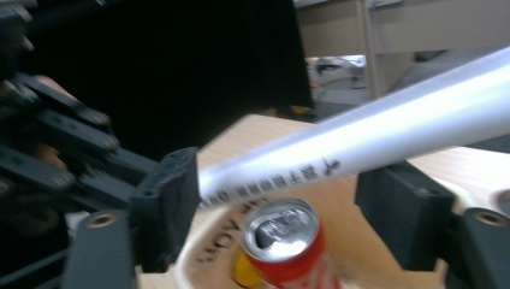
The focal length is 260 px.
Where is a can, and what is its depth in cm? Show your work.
Location: (284, 239)
Opposite edges: (251, 262), (324, 238)
Span in the image = sqrt((324 - 251)^2 + (262 - 238)^2) = 77 px
Real span: about 5.0 cm
Depth = focal length * real span / span in the image = 260 * 5.0 / 77 = 16.9 cm
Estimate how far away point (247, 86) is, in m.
1.666
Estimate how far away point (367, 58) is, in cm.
169.6
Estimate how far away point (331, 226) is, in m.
0.277
